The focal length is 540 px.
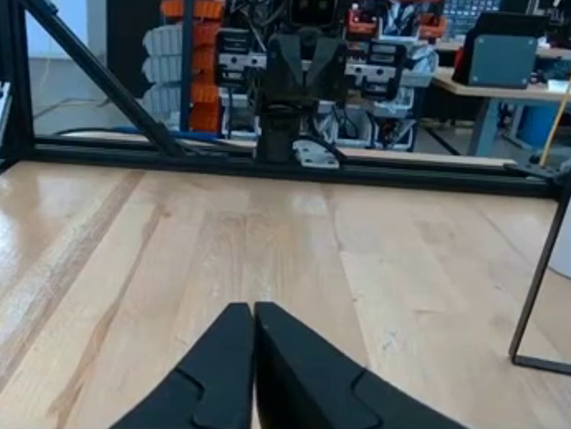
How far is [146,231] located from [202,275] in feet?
0.361

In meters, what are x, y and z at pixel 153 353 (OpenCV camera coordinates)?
(-0.091, 0.096, 0.357)

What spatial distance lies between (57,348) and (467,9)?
2.417m

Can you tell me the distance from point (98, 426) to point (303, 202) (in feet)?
1.356

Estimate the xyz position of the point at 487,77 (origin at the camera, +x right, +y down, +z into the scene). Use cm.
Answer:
(75.9, -52.5, 221.9)

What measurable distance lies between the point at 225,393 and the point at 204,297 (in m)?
0.376

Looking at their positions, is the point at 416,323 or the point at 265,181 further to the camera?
the point at 265,181

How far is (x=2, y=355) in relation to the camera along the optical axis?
33.2 cm

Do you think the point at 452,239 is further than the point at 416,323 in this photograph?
Yes

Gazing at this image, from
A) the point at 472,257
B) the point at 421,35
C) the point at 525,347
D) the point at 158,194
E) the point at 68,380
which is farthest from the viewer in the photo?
the point at 421,35

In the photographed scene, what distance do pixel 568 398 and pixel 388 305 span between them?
13.5 cm

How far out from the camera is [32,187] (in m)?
0.619

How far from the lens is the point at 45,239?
496 millimetres

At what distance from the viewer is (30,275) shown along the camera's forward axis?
430mm

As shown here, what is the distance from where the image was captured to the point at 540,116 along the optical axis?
154.32 inches

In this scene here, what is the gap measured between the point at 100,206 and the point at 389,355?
0.364 m

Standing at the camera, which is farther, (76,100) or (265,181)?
(76,100)

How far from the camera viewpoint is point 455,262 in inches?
21.56

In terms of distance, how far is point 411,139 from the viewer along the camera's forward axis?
2.417 m

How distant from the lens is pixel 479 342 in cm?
42.2

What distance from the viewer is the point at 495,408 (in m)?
0.355

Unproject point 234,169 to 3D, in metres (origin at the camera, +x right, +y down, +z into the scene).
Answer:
(-0.072, -0.060, 0.729)

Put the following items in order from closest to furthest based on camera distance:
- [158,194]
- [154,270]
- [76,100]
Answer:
[154,270] → [158,194] → [76,100]
